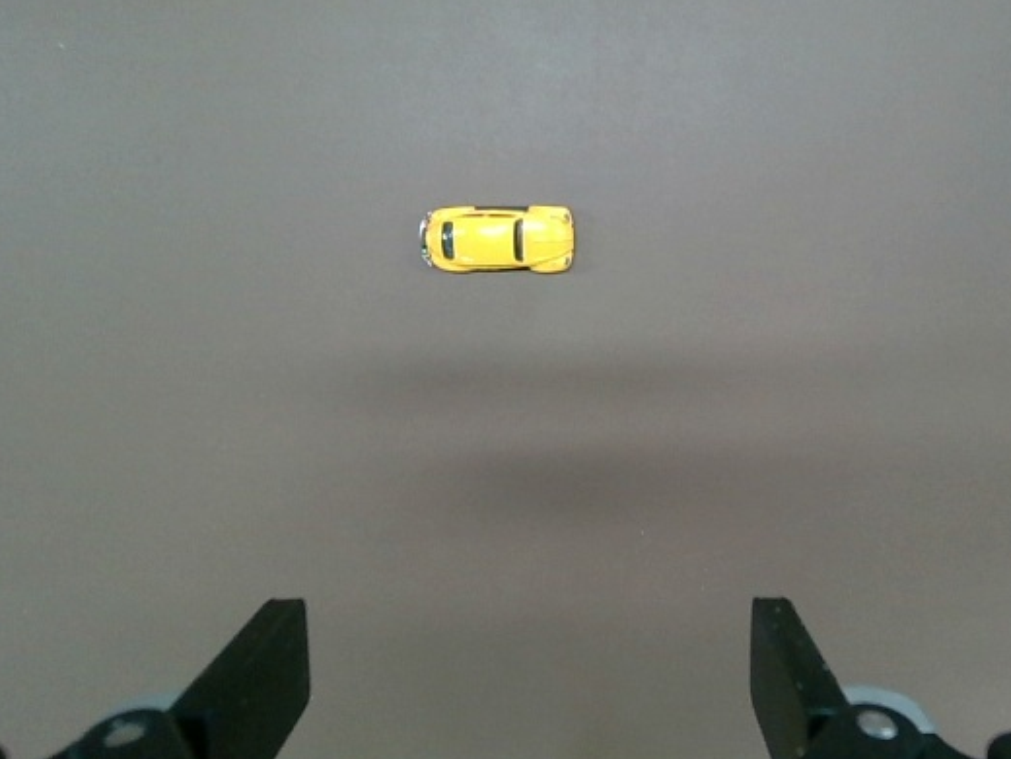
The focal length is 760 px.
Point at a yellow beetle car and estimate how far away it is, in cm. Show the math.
Pixel: (467, 240)
Edge pixels: (420, 239), (574, 239)
Span in the image = 574 − 420 = 154 px
Physical span ≈ 10.8 cm
Distance from the camera = focal length × physical span / span in the image = 760 × 10.8 / 154 = 53.3 cm
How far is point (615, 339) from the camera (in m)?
0.565
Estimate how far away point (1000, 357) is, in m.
0.566
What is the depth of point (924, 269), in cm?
55.3
